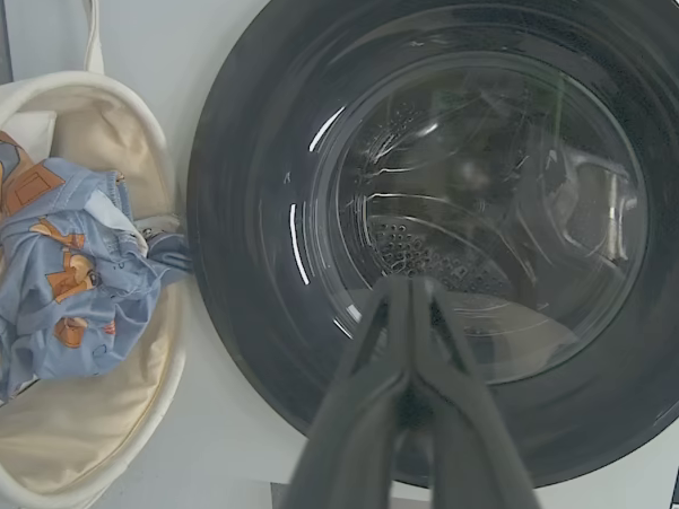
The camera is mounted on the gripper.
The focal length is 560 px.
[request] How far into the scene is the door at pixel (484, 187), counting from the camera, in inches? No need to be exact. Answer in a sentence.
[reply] The depth of the door at pixel (484, 187) is 20 in.
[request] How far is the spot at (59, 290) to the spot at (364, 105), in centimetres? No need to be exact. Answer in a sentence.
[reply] In the real scene, the spot at (59, 290) and the spot at (364, 105) are separated by 27 cm, point to point.
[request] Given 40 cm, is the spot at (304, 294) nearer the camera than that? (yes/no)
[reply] no
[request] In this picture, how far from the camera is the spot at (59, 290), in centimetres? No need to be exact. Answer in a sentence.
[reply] From where the picture was taken, the spot at (59, 290) is about 41 cm away.
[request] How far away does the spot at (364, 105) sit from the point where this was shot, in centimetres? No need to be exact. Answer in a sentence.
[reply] The range from the camera to the spot at (364, 105) is 49 cm.
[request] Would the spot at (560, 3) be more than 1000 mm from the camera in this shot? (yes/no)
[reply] no
